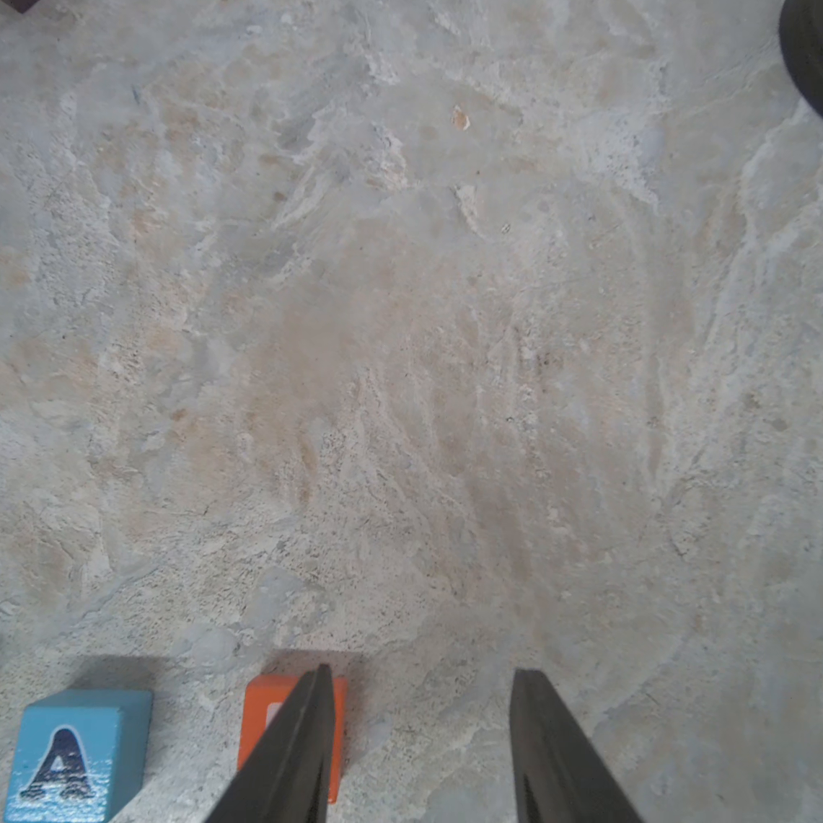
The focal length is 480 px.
<question>Which one, up or down in the camera frame, makes the tool point straight at the blue block?</question>
<answer>down</answer>
<question>From where this photo was taken, how far away is the cube at pixel <266, 692>, in inches?</question>
<answer>6 in</answer>
<question>How much lateral travel brings the tool tip in line with the blue block, in inches?</question>
<answer>4 in left</answer>
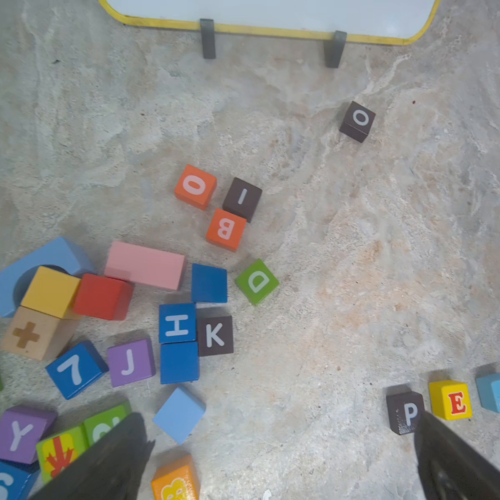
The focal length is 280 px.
<question>From where this photo was taken, how far away is the blue block at pixel <181, 412>, in inches?</question>
<answer>9 in</answer>
<question>How much lateral travel brings the tool tip in line with the blue block at pixel <181, 412>, in inches?</question>
<answer>3 in left</answer>
